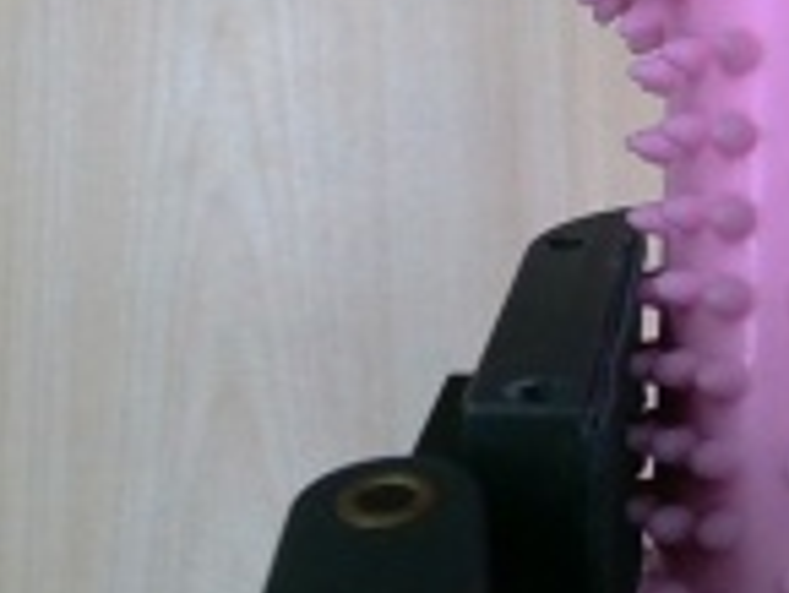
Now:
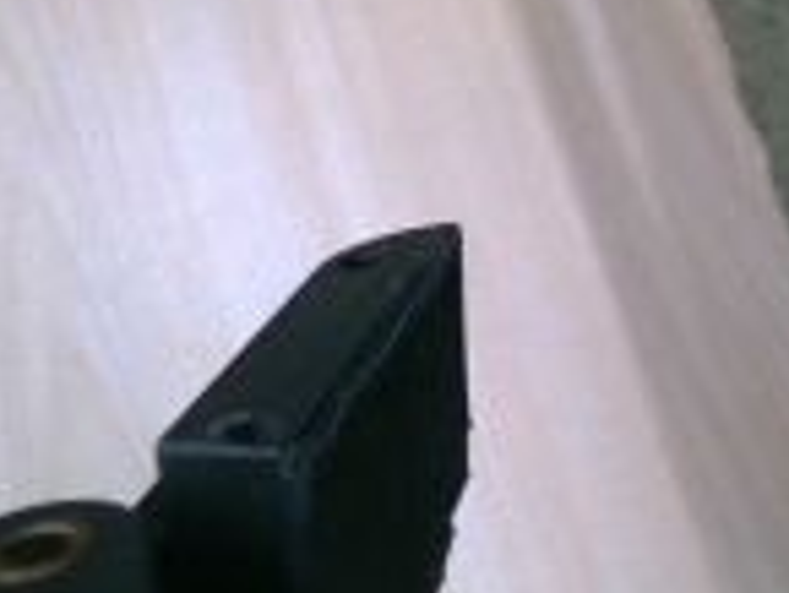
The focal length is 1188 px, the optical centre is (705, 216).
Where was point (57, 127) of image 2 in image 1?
[274, 152]
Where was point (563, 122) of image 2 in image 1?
hidden
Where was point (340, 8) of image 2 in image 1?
[587, 115]
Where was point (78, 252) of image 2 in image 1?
[267, 292]
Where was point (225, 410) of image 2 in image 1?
on the gripper
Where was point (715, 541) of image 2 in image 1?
out of view
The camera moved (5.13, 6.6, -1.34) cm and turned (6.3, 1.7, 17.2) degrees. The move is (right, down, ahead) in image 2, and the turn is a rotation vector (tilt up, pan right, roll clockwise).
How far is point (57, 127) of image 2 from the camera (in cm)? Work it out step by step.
Same point in image 1: (274, 152)
Lens distortion: small
With the camera's turn undone = (274, 152) rotated by (-6.3, -1.7, -17.2) degrees = (251, 419)
Shift in y = 419 − 127 = 292 px
Pixels from centre = 419 − 216 = 203 px
Depth = (focal length × move down − pixels from centre × move ahead) ÷ shift = (1188 × 6.6 − 203 × (-1.34)) ÷ 292 = (7840.8 − (-272.02)) ÷ 292 = 8112.82 ÷ 292 = 27.8 cm
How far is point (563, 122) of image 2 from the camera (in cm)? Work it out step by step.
Same point in image 1: hidden, so can't triangulate
Depth by eye ≈ 27.1 cm
